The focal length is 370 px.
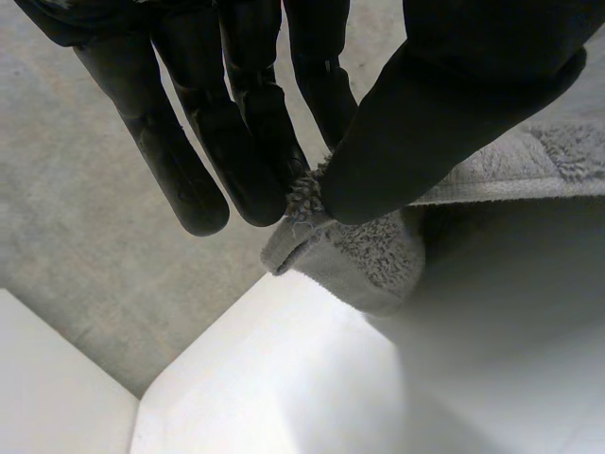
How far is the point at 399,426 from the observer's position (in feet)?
0.771

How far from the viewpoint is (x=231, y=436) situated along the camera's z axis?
0.352m

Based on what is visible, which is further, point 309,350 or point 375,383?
point 309,350

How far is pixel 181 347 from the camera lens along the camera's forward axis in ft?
2.124

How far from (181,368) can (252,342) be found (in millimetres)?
177

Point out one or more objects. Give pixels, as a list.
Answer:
- towel (364, 260)

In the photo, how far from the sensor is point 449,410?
0.719 feet

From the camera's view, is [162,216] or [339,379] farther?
[162,216]

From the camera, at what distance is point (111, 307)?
1.996ft

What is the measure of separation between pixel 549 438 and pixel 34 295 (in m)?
0.668

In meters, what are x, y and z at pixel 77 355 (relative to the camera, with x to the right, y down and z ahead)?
(-0.350, 0.193, 0.568)

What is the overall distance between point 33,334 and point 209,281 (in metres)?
0.261

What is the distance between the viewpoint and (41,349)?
0.509 m

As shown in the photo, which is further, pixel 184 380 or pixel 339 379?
pixel 184 380

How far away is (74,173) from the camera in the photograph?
1.886 ft

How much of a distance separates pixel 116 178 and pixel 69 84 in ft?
0.505

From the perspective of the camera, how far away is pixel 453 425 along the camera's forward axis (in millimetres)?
210

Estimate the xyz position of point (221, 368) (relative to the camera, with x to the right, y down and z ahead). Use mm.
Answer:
(-108, 182, 487)
